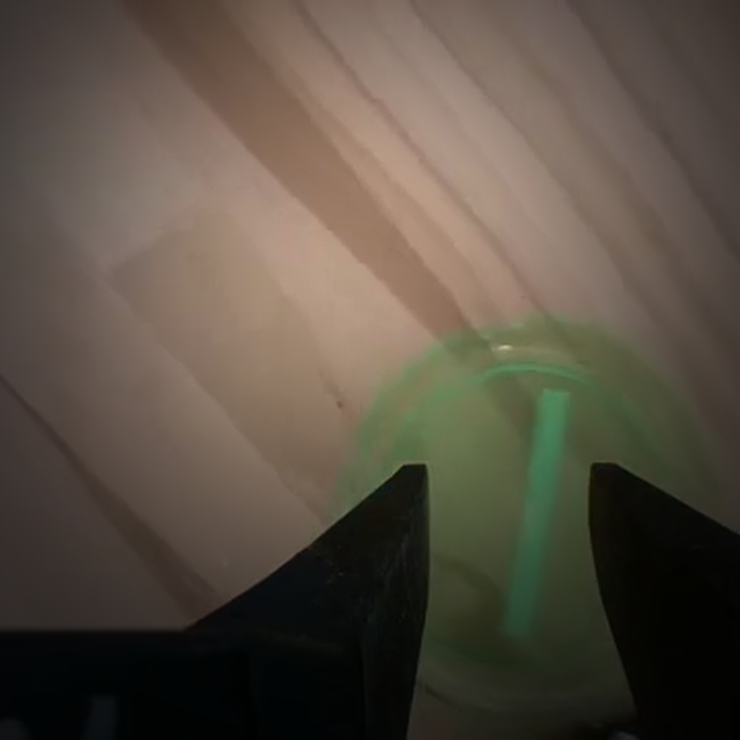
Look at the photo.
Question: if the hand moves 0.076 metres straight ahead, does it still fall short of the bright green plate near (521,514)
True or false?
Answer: true

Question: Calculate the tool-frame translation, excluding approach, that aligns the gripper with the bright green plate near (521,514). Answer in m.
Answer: 0.016 right; 0.089 down

